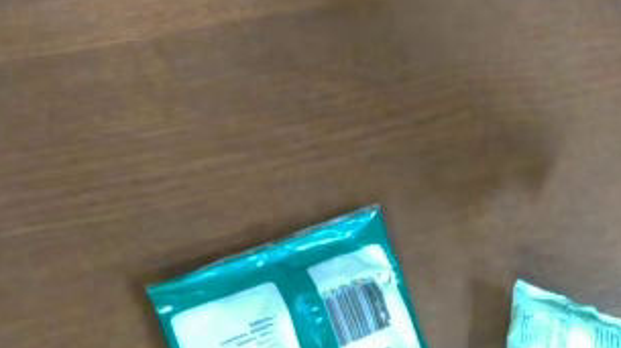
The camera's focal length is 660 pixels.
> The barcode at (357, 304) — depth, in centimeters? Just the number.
36.8
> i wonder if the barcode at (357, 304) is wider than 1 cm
yes
